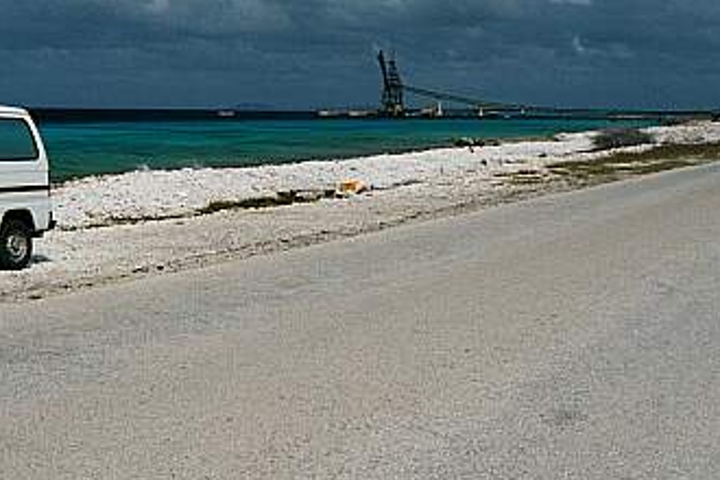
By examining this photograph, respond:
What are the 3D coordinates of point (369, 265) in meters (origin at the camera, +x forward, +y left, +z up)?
(17.13, -0.12, -0.32)

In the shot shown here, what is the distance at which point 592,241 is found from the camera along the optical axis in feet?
67.2

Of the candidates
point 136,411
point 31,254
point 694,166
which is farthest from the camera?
point 694,166

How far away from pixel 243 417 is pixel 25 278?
27.4 ft

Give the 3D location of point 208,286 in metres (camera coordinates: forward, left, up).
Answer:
(14.63, 1.68, -0.52)

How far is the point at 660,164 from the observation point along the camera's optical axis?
177 ft

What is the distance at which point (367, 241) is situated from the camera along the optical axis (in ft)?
68.2

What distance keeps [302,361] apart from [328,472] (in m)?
3.13

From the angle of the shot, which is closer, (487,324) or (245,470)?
(245,470)

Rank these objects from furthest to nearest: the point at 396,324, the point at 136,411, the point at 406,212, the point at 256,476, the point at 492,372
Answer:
the point at 406,212 → the point at 396,324 → the point at 492,372 → the point at 136,411 → the point at 256,476

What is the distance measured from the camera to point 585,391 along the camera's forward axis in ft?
30.3

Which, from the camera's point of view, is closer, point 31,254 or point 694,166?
point 31,254

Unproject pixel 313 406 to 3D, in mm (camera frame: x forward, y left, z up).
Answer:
(8501, 300, -1069)

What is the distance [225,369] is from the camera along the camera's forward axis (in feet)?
31.8

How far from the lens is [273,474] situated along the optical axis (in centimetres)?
691

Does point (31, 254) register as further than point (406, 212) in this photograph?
No

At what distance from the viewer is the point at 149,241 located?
2088cm

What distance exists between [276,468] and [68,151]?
2733 inches

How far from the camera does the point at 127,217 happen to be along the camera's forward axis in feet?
92.8

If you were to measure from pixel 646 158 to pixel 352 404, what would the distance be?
54925mm

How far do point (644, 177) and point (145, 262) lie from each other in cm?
2826

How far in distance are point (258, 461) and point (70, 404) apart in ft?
5.98

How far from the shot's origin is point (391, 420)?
8.21 metres
